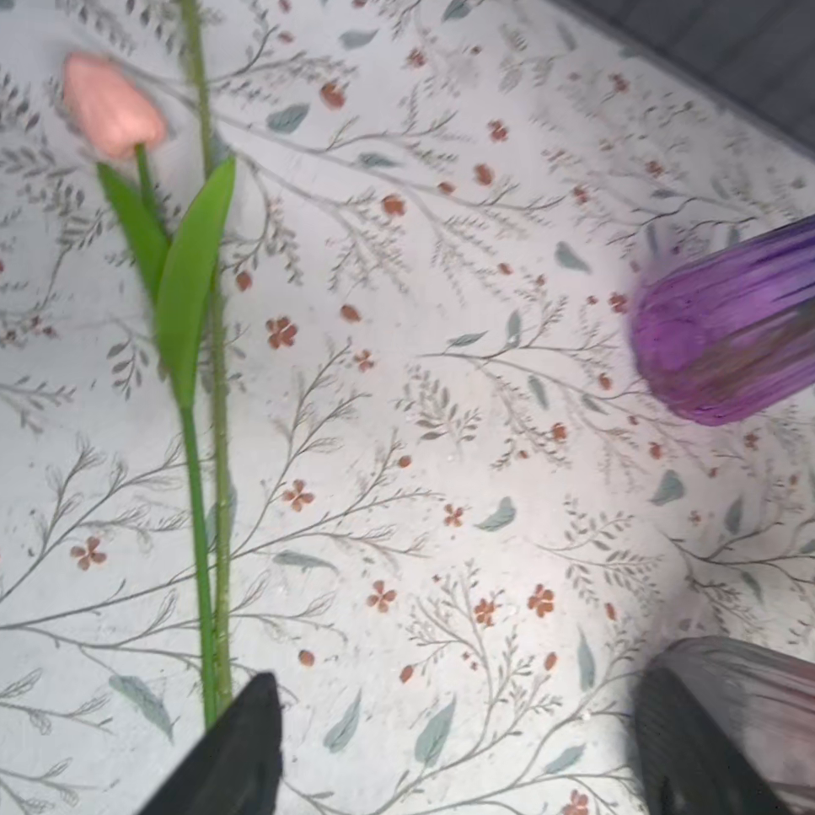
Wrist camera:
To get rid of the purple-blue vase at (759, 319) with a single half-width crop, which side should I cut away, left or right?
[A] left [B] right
[B] right

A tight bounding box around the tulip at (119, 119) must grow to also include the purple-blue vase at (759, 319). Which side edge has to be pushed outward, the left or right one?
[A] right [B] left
[A] right

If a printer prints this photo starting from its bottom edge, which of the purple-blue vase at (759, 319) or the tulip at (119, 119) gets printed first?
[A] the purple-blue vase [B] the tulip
[A] the purple-blue vase

